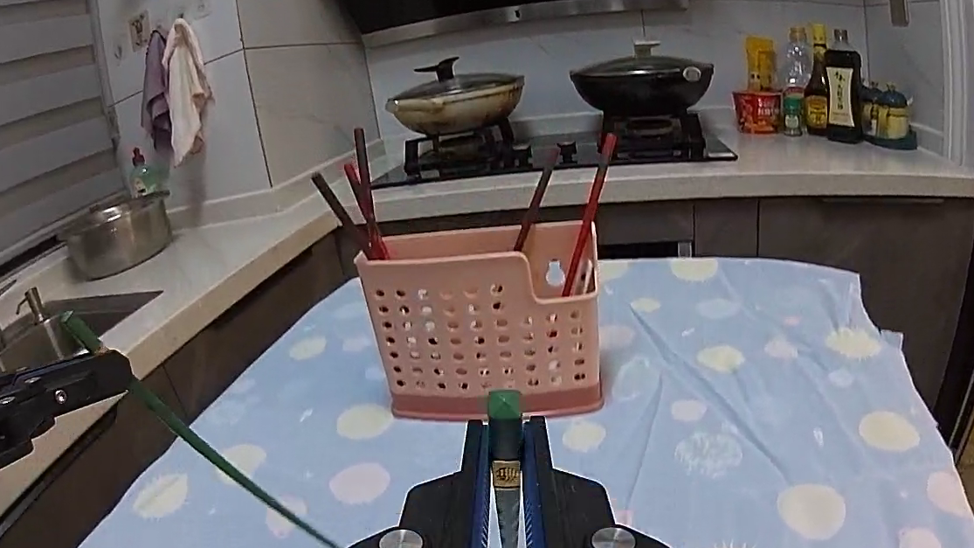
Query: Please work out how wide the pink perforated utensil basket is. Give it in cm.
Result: 17.8cm
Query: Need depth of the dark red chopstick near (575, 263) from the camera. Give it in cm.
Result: 43.1cm
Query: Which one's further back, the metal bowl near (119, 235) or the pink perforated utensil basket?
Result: the metal bowl
